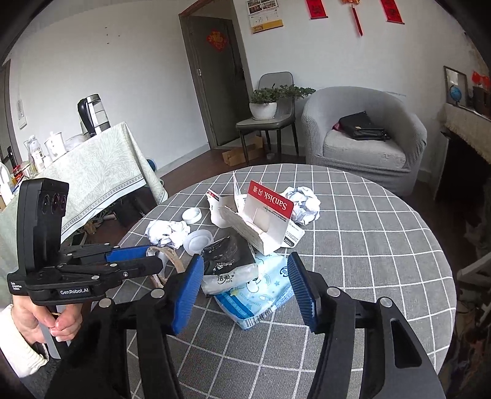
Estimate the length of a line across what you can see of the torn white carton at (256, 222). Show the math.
Real size: about 5.8 cm
Edge pixels: (247, 240), (275, 192)
Size in the image = sqrt((275 - 247)^2 + (240 - 192)^2) = 56 px
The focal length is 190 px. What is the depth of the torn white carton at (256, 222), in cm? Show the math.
Distance from the camera = focal length * real size / size in the image = 190 * 5.8 / 56 = 19.7 cm
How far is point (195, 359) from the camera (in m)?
0.120
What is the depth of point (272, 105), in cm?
130.5
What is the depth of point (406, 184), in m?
0.742
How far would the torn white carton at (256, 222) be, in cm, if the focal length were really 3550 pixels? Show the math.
Distance from the camera = focal length * real size / size in the image = 3550 * 5.8 / 56 = 367.7 cm
